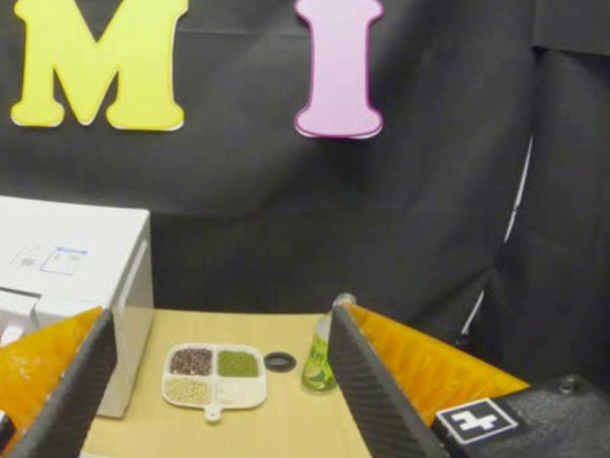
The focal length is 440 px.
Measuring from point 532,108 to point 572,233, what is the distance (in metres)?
0.329

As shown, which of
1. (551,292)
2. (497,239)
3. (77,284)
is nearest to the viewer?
(77,284)

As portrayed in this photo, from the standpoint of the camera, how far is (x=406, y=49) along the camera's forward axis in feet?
2.497

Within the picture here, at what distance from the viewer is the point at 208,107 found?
2.486ft

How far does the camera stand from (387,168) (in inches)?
34.36

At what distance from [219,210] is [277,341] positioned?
0.314 m

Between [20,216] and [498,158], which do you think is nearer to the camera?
[20,216]

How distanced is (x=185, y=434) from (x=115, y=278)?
28.0cm

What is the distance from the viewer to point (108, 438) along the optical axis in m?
0.496

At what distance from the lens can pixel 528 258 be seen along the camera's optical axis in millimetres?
932

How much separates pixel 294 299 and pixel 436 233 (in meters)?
0.360

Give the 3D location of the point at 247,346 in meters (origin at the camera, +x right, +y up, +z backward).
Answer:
(-0.091, -0.239, -0.744)

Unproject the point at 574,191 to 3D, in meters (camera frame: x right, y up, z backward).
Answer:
(0.580, 0.053, -0.794)

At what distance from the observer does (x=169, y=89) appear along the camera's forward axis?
2.412 feet

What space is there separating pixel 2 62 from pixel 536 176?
1176 mm

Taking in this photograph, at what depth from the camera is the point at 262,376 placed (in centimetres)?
67.8

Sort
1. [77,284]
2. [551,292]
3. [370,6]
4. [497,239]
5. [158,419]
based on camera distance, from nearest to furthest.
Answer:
[77,284] → [158,419] → [370,6] → [551,292] → [497,239]

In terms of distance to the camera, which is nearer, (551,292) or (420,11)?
(420,11)

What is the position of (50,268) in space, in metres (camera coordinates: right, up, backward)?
(-0.314, -0.070, -0.480)

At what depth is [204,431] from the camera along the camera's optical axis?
0.555 meters

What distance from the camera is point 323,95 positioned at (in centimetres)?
78.2

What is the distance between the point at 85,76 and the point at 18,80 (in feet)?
0.475

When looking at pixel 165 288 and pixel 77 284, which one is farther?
pixel 165 288
